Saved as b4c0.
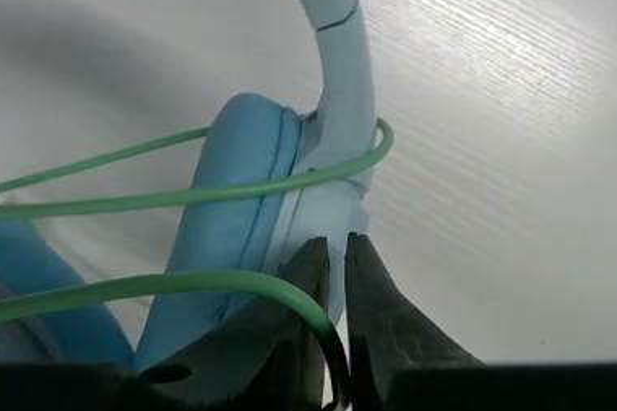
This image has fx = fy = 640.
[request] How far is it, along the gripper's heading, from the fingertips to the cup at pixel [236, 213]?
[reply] About 0.007 m.
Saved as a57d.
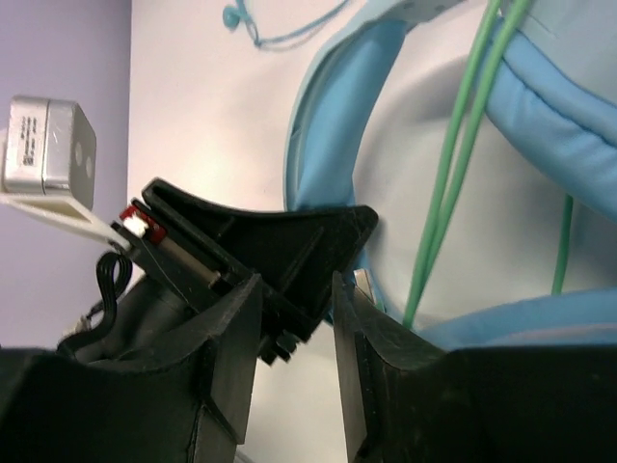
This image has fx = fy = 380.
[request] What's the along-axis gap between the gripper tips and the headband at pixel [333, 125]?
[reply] About 0.072 m.
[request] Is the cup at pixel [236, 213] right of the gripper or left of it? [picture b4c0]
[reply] Left.
